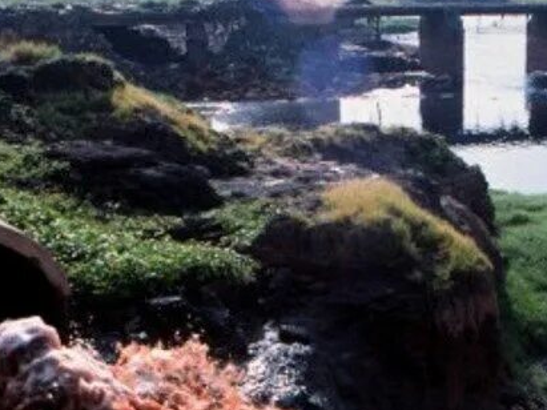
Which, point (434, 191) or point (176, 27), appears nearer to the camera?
point (434, 191)

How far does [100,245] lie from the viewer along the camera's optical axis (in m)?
13.6

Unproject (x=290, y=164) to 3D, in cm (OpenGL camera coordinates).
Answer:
(34, 75, -2003)

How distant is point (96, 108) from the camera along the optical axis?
21.5 metres

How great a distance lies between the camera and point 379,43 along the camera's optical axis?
3016 inches

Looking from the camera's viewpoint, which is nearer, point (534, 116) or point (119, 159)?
point (119, 159)

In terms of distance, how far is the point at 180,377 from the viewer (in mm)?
11430

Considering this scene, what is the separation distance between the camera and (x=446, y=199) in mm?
19363

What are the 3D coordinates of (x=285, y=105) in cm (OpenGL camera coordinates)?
(59, 454, -4962)

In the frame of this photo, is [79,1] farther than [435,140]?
Yes

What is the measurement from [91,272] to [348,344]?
350 cm

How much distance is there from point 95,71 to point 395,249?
9.97 meters

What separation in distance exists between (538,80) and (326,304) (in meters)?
57.0

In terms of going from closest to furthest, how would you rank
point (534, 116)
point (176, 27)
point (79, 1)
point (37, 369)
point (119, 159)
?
point (37, 369), point (119, 159), point (534, 116), point (176, 27), point (79, 1)

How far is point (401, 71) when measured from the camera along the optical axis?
6568 cm

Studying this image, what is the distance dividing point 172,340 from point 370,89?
159 feet

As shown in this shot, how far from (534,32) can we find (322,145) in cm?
5264

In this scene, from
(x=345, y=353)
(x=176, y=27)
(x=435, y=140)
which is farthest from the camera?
(x=176, y=27)

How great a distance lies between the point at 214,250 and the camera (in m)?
14.5

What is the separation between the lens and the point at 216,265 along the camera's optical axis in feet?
45.5

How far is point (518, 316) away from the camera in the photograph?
63.0 ft

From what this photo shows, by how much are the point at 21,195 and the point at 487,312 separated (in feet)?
23.2

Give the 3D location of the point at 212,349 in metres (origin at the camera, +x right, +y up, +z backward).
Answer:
(-0.72, -1.72, -12.70)
